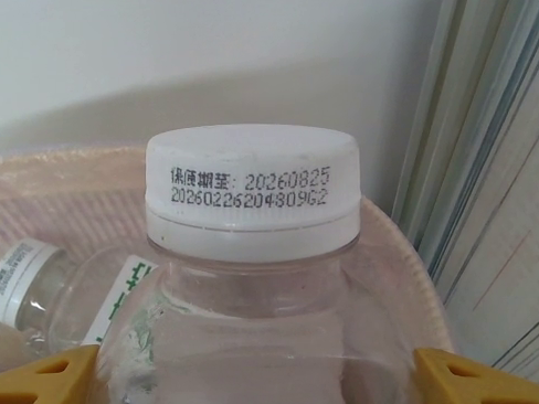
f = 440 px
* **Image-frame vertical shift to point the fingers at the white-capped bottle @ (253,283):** up
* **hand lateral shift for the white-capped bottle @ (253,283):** 0.001 m left
